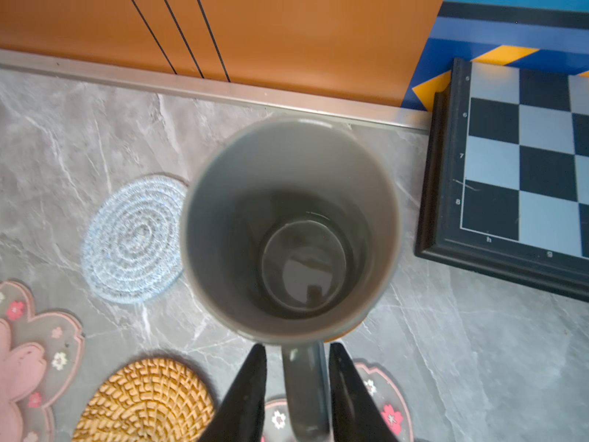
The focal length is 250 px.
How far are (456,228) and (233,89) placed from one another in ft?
0.845

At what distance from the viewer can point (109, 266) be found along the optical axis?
0.215 metres

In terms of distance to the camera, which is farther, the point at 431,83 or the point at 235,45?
the point at 235,45

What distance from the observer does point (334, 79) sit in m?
0.261

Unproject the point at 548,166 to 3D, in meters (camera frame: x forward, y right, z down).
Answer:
(0.173, 0.181, -0.036)

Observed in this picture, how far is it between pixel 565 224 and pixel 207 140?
0.963 feet

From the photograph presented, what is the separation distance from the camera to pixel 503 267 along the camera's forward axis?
0.600 ft

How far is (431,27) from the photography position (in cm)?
19.4

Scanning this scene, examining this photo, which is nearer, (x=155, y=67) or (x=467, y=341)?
(x=467, y=341)

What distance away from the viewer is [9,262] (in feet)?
0.759

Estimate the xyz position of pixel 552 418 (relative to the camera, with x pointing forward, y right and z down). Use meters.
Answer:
(0.161, 0.168, 0.120)

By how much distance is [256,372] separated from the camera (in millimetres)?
78

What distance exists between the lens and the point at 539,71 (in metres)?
0.197

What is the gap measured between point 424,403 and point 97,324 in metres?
0.257

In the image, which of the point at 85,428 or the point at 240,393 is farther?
the point at 85,428

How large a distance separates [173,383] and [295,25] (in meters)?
0.292

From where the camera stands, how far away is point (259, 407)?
82mm

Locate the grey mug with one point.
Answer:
(288, 229)
